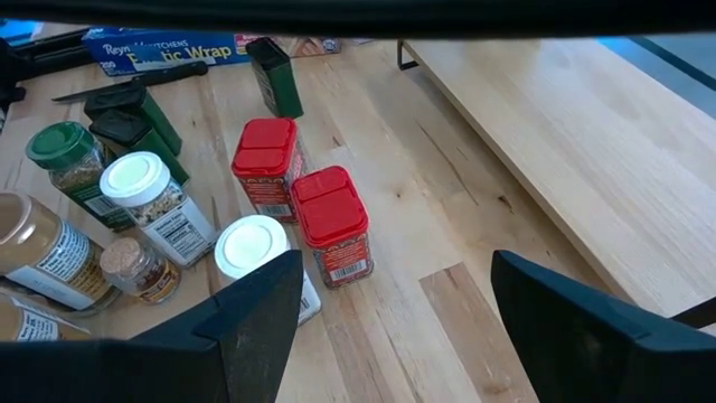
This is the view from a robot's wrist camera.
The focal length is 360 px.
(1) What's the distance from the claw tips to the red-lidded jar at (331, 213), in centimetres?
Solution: 15.6
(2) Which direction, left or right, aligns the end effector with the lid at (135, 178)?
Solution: left
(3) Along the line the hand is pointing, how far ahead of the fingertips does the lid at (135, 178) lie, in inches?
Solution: 6.0
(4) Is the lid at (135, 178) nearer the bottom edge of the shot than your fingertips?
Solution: no
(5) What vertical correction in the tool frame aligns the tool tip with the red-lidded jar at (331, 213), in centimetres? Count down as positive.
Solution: 4.2
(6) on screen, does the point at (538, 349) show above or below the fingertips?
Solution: below
